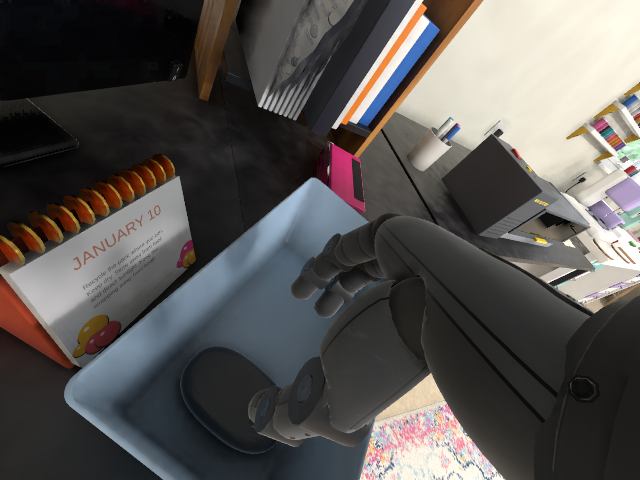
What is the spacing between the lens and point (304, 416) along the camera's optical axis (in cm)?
9.4

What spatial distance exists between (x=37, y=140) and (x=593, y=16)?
1.565 meters

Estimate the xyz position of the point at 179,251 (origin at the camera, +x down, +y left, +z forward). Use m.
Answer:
(0.011, 0.136, 0.285)

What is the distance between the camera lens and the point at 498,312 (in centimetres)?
6.2

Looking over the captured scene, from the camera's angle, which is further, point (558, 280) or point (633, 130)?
point (633, 130)

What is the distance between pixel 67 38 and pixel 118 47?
0.181ft

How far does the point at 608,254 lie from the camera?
154.1 cm

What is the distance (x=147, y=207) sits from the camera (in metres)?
0.231

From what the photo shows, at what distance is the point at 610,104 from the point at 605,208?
0.701m

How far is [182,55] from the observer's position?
415mm

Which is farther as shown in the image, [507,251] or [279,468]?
[507,251]

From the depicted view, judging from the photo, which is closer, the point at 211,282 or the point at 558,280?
the point at 211,282

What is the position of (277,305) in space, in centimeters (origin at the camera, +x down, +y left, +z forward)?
(7.7, 5.0, 34.6)

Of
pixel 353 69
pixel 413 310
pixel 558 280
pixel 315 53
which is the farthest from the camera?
pixel 558 280

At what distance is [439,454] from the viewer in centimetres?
121.1

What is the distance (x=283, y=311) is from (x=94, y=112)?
1.134 ft

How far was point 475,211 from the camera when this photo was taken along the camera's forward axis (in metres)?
0.792

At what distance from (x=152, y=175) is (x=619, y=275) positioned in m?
3.903

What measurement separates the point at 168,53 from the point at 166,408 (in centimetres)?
42.2

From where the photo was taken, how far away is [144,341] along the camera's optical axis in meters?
0.190

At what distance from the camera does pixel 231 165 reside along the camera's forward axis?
0.450 metres

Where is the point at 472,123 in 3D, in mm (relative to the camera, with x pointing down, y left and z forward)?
(-508, -665, 1285)

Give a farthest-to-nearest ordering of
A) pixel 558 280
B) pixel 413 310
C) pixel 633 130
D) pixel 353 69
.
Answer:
pixel 633 130
pixel 558 280
pixel 353 69
pixel 413 310
